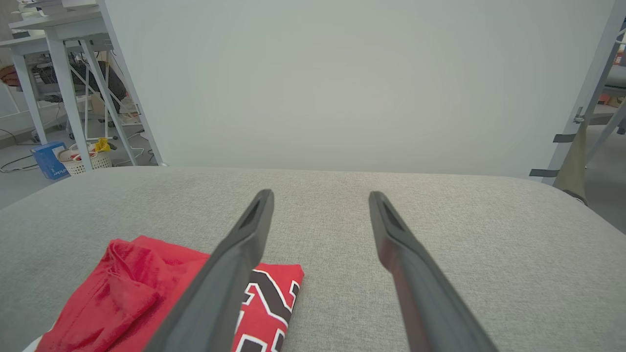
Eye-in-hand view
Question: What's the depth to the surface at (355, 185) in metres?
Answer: ~0.426 metres.

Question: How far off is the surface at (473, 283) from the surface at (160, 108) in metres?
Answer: ~0.897 metres.

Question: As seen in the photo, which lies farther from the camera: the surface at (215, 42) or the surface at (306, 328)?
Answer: The surface at (215, 42).

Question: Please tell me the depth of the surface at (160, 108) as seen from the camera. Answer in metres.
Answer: ~0.767 metres.

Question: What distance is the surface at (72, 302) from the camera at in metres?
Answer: ~0.202 metres.

